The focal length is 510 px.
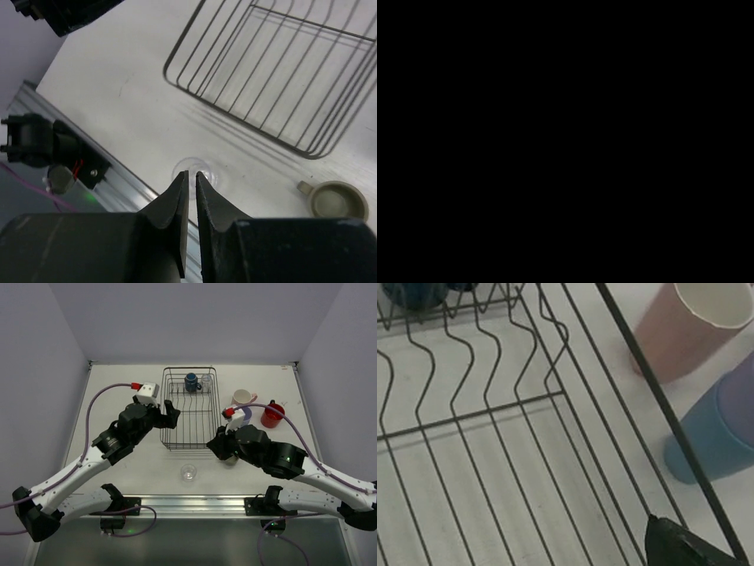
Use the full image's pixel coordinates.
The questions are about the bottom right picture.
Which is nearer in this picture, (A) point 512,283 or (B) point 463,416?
(B) point 463,416

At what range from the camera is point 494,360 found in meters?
0.490

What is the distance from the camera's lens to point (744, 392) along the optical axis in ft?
1.279

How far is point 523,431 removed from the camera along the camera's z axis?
1.519 feet

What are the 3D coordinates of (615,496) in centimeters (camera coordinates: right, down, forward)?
(4.5, 6.6, 46.4)

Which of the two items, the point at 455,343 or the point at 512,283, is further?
the point at 512,283

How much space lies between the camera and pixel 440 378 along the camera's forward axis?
1.512ft

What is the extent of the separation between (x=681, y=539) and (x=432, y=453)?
1.085 feet

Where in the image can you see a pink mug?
[696, 314]

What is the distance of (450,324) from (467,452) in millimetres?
135

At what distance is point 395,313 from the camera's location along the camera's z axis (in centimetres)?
47.4

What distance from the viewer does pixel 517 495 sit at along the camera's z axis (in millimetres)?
433

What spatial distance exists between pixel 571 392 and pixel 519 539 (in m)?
0.159

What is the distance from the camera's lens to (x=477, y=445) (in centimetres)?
44.2

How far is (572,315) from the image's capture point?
1.799ft

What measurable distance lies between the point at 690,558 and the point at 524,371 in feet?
1.302

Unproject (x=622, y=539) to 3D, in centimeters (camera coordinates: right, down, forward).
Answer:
(5.0, 10.2, 44.7)
